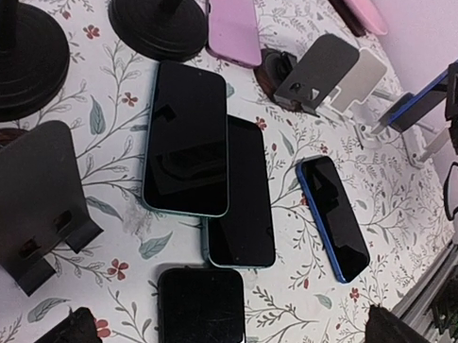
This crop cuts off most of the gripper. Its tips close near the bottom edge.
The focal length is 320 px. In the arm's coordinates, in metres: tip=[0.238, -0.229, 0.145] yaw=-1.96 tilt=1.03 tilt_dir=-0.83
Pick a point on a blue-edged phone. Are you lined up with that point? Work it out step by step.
Blue-edged phone: pixel (318, 176)
Spot straight below the gripper: (114, 313)
Gap right in the image ≈ 0.213 m
Gap up in the image ≈ 0.153 m
Image right, in the arm's axes = (cos(yaw), sin(yaw)) = (cos(-1.96), sin(-1.96)) = (-0.379, -0.925)
Image up, in the arm's axes = (-sin(yaw), cos(yaw)) = (0.925, -0.379)
Move = gap right × image right + gap up × image up = 0.213 × (-0.379, -0.925) + 0.153 × (0.925, -0.379) = (0.061, -0.255) m
Target = tip + move = (0.238, -0.229) + (0.061, -0.255) = (0.299, -0.484) m
Length of the move = √(0.061² + (-0.255)²) = 0.262 m
Lined up (within 0.02 m)? 0.262 ≥ 0.02, so no
